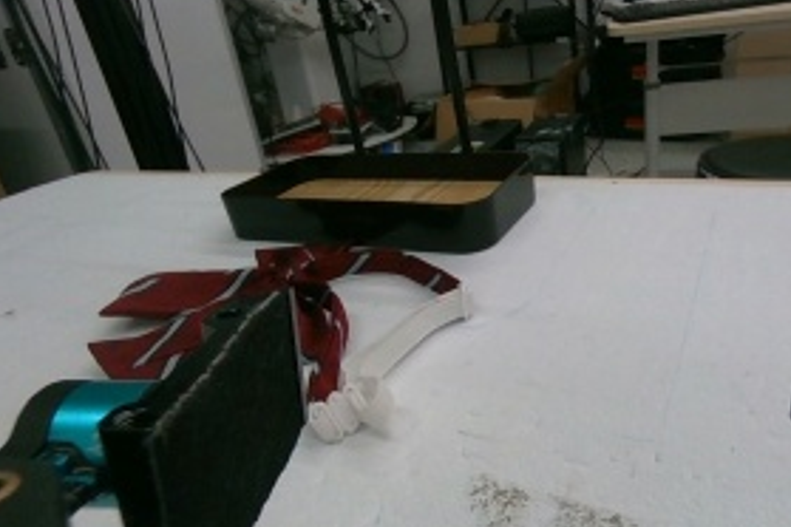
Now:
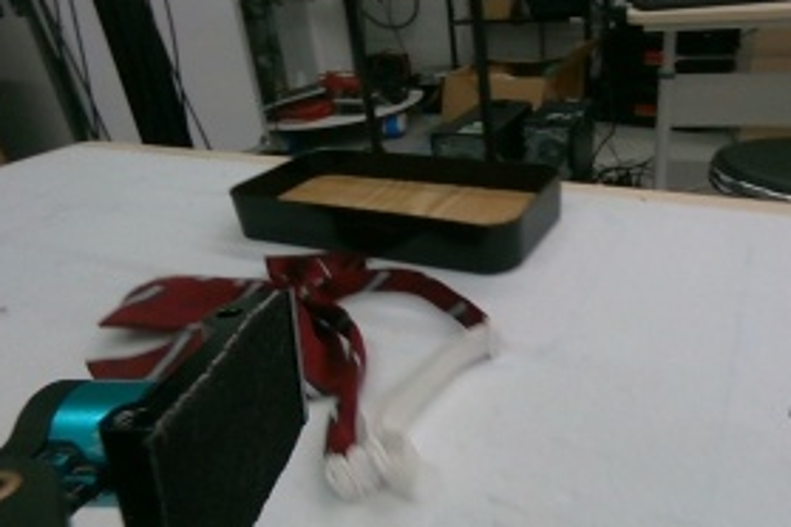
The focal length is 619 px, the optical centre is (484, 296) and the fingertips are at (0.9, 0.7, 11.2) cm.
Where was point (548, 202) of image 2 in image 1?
[521, 187]
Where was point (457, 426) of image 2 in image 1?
[432, 376]
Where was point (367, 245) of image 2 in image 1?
[350, 235]
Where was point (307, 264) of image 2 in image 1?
[294, 253]
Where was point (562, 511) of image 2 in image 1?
[526, 437]
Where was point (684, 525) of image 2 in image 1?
[638, 441]
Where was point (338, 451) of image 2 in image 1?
[319, 399]
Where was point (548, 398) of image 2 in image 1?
[517, 348]
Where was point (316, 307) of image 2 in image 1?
[301, 285]
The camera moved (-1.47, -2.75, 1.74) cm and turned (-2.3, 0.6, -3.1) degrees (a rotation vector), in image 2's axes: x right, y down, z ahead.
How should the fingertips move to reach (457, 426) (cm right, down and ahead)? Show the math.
In image 1: (432, 376)
Lens distortion: small
With the camera's turn undone = (432, 376) rotated by (2.3, -0.6, 3.1) degrees = (422, 348)
Disparity in y = 348 - 426 = -78 px
Pixels from centre = 348 - 296 = 52 px
Depth = (focal length × move down - pixels from centre × move ahead) / disparity = (619 × (-2.75) - 52 × 1.74) / (-78) = (-1702.25 - 90.48) / (-78) = -1792.73 / (-78) = 23.0 cm
Right of the camera = (x - centre x) × depth / focal length = (457 - 484) × 23.0 / 619 = -1.0 cm
Down from the camera = (y - centre y) × depth / focal length = (426 - 296) × 23.0 / 619 = 4.8 cm
Offset = (right, down, depth) - fingertips = (-1.0, 4.8, 23.0) - (0.9, 0.7, 11.2) = (-1.9, 4.1, 11.8) cm
Would closing now pinch that exact spot? no
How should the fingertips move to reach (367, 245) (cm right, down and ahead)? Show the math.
In image 1: (350, 235)
Lens distortion: small
With the camera's turn undone = (350, 235) rotated by (2.3, -0.6, 3.1) degrees = (347, 202)
Disparity in y = 202 - 245 = -43 px
Pixels from centre = 202 - 296 = -94 px
Depth = (focal length × move down - pixels from centre × move ahead) / disparity = (619 × (-2.75) - (-94) × 1.74) / (-43) = (-1702.25 - (-163.56)) / (-43) = -1538.69 / (-43) = 35.8 cm
Right of the camera = (x - centre x) × depth / focal length = (367 - 484) × 35.8 / 619 = -6.8 cm
Down from the camera = (y - centre y) × depth / focal length = (245 - 296) × 35.8 / 619 = -2.9 cm
Offset = (right, down, depth) - fingertips = (-6.8, -2.9, 35.8) - (0.9, 0.7, 11.2) = (-7.7, -3.6, 24.6) cm
Would closing now pinch that exact spot? no
